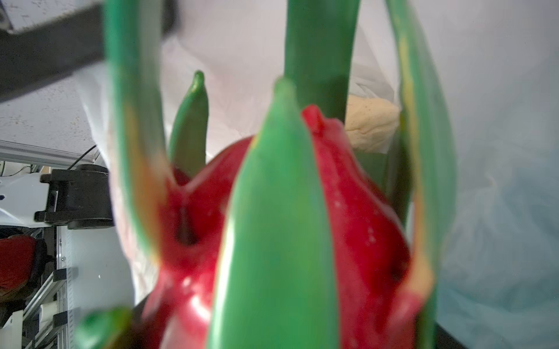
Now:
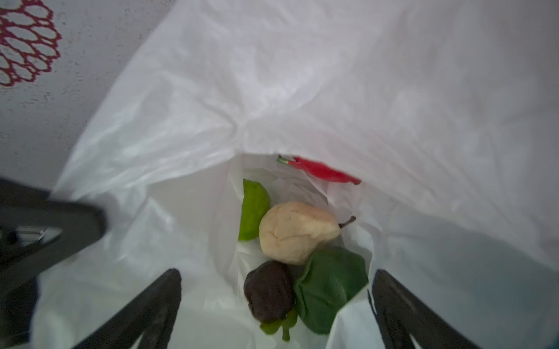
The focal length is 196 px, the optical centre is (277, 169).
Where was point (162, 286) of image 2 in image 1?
on the gripper
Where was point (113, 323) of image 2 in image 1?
on the gripper
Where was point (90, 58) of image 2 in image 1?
out of view
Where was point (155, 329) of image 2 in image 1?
on the gripper
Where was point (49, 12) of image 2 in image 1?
out of view
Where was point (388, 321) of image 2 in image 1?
on the gripper
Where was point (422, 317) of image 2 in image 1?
on the gripper
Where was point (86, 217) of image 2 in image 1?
moved
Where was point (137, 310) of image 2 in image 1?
on the gripper
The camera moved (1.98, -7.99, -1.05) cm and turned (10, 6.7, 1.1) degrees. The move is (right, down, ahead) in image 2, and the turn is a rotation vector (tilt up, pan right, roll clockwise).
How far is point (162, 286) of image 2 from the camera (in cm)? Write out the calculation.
In image 1: it moves with the camera, so can't triangulate
Depth by eye ≈ 8.0 cm
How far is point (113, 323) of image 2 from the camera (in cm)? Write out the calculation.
In image 1: it moves with the camera, so can't triangulate
Depth by eye ≈ 6.2 cm
